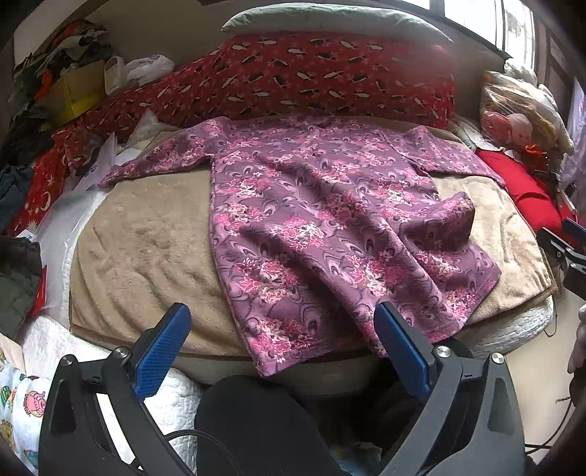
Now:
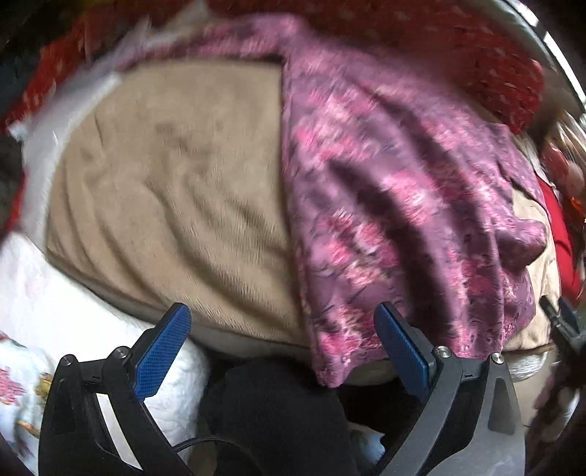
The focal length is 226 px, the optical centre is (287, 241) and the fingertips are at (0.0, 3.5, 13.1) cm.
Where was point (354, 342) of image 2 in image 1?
[284, 345]
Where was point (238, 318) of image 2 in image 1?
[203, 342]
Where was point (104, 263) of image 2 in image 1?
[118, 325]
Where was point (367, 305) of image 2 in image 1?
[282, 315]
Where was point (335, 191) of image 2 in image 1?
[242, 247]
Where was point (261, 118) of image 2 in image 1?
[198, 212]
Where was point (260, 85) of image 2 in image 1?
[197, 187]
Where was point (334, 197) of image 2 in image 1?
[242, 252]
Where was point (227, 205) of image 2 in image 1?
[184, 273]
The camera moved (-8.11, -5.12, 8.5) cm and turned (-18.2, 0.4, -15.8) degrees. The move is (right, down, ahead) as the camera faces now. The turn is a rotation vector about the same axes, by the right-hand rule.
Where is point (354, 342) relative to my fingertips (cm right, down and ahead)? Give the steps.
In image 1: (284, 345)
Lens distortion: too large to triangulate
Depth by eye ~ 15.7 cm
Right of the camera ~ 5.2 cm
Down from the camera ~ 7.8 cm
Offset = (right, down, depth) - fingertips = (5.2, 7.8, 15.7) - (0.0, 3.5, 13.1) = (5.2, 4.3, 2.6) cm
Would the fingertips close on that exact spot? no
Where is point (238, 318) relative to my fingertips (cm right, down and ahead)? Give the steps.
In image 1: (203, 342)
Lens distortion: too large to triangulate
Depth by eye ~ 16.7 cm
Right of the camera ~ -3.8 cm
Down from the camera ~ 6.0 cm
Offset = (right, down, depth) - fingertips = (-3.8, 6.0, 16.7) - (0.0, 3.5, 13.1) = (-3.8, 2.5, 3.6) cm
Would the fingertips close on that exact spot? no
